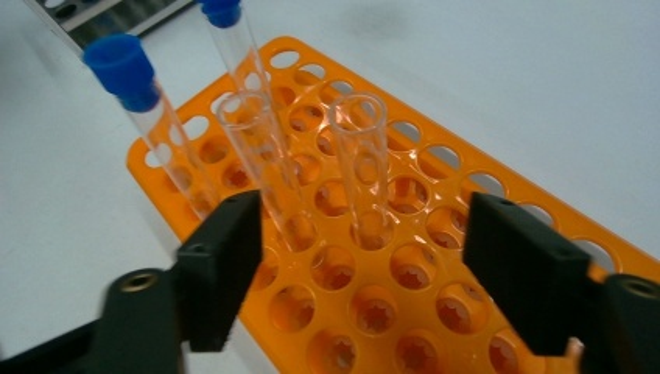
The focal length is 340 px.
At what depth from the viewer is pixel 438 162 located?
0.503 ft

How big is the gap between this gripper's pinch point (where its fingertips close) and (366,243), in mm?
31

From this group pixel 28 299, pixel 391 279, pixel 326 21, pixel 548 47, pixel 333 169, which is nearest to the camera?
pixel 391 279

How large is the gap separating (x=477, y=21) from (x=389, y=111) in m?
0.157

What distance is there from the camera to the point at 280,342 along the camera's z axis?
12.4 cm

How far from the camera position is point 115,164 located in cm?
24.5

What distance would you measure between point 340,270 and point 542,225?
0.268 ft

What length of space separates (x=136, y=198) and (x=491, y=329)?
221 mm

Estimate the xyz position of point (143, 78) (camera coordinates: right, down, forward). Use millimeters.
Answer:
(-56, -33, 101)

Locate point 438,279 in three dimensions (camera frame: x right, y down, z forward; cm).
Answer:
(4.1, 3.5, 12.8)

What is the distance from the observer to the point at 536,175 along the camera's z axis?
0.634ft

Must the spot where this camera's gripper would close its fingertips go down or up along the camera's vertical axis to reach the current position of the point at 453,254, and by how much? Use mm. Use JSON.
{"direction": "down", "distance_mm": 18}

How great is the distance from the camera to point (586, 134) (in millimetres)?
201

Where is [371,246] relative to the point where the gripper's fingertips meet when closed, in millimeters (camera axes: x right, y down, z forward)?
(8, 16, 26)

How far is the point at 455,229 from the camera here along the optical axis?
0.139 meters

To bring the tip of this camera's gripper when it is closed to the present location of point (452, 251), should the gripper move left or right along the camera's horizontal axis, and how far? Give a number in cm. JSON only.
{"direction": "right", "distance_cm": 3.9}

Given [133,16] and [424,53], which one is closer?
[424,53]

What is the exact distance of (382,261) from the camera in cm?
13.4

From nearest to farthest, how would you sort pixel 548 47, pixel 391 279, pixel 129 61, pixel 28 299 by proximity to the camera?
pixel 129 61 → pixel 391 279 → pixel 28 299 → pixel 548 47

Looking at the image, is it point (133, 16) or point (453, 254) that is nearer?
point (453, 254)

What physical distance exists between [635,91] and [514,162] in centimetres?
9.5

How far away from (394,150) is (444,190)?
32 millimetres

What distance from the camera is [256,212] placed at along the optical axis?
0.302 feet

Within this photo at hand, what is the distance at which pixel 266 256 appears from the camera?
14.4cm

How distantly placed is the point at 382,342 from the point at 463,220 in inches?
2.31

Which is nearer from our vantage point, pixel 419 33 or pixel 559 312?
pixel 559 312

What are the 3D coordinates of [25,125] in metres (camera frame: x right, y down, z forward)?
(-0.253, -0.052, 0.280)
